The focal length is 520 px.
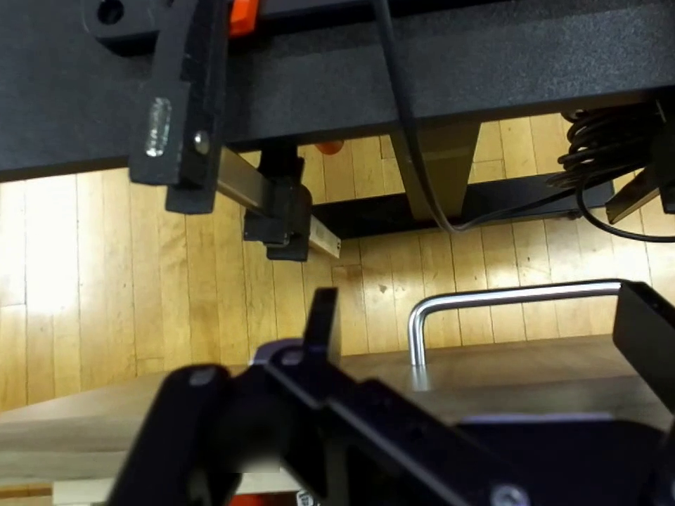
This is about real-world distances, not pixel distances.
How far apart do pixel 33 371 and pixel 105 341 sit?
15.9cm

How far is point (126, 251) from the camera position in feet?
3.612

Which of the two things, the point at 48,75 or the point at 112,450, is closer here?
the point at 112,450

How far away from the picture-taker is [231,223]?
1.073 m

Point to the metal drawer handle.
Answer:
[524, 294]

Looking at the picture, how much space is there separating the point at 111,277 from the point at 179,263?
145 mm

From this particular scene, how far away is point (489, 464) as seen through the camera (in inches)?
2.93

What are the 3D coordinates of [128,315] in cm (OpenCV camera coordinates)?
(-41.7, 12.7, 107.5)

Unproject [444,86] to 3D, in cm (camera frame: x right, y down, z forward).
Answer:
(4.4, -6.8, 20.9)

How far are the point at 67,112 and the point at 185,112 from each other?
87 mm

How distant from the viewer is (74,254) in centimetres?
112.1

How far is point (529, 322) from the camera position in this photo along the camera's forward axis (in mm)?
931

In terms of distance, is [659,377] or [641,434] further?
[659,377]

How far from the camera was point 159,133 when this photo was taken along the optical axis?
0.163 m

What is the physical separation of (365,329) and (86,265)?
1.952 ft

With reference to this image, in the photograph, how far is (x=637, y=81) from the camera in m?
0.198

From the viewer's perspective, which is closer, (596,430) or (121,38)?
(596,430)

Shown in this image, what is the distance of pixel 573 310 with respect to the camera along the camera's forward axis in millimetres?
920
